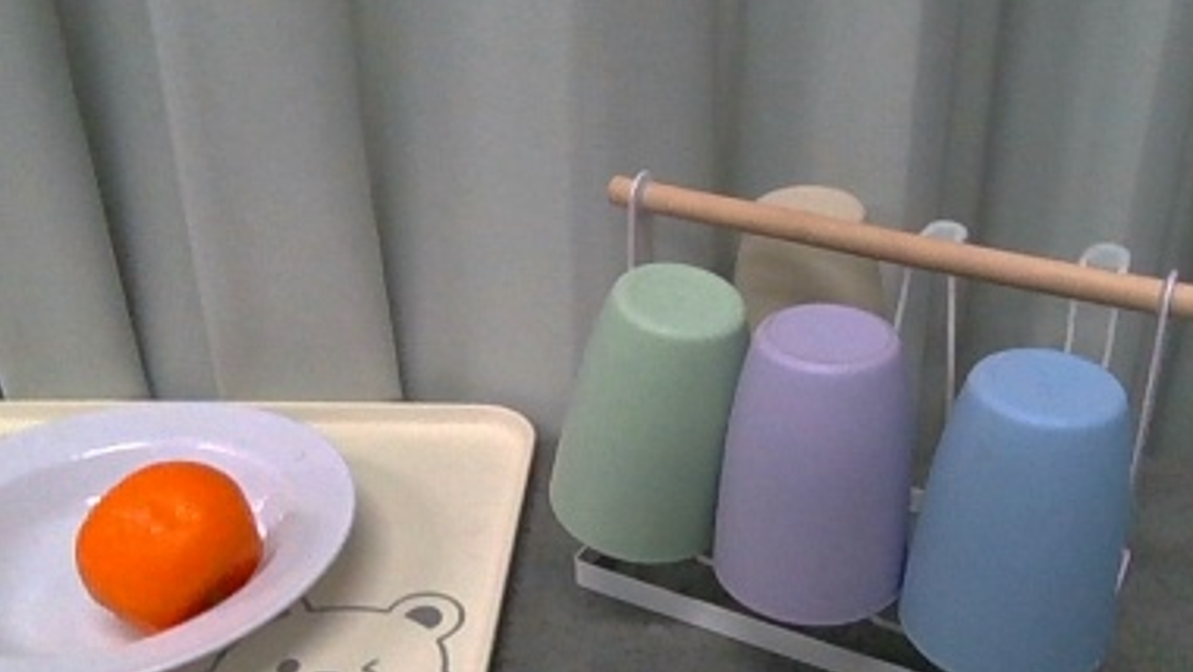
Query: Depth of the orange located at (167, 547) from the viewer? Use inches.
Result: Roughly 20.9 in.
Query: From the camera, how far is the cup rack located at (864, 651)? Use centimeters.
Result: Roughly 52.8 cm.
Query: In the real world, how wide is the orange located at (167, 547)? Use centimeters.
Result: Roughly 7.6 cm.
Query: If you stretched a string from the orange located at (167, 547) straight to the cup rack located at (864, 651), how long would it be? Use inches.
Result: Roughly 11.8 in.
